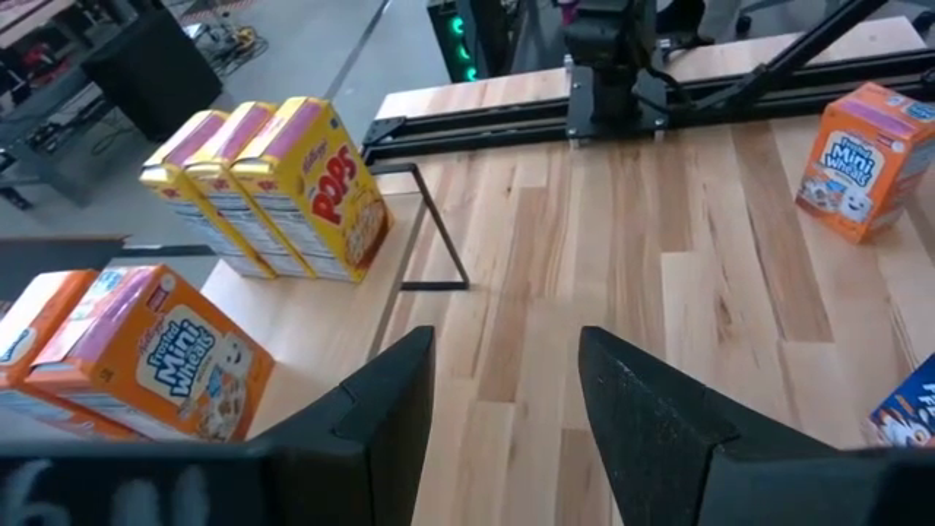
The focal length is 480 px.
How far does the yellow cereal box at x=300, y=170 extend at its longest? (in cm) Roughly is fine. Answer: approximately 13 centimeters
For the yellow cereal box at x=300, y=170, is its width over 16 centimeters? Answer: no
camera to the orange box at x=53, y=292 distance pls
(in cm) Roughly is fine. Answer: approximately 27 centimeters
